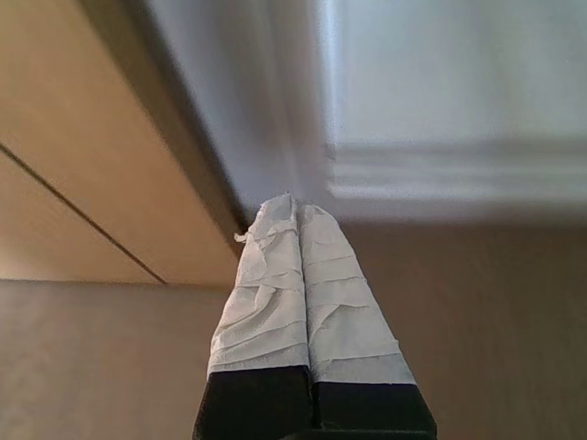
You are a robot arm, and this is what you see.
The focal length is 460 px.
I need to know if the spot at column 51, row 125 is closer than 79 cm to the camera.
yes
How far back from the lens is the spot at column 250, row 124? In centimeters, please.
53.6 cm
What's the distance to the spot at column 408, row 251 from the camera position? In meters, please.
0.779 m
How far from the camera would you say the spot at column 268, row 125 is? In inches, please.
21.4 in
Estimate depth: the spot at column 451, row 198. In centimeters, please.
74.4 cm
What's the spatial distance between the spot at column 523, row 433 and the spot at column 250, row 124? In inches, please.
21.8 in
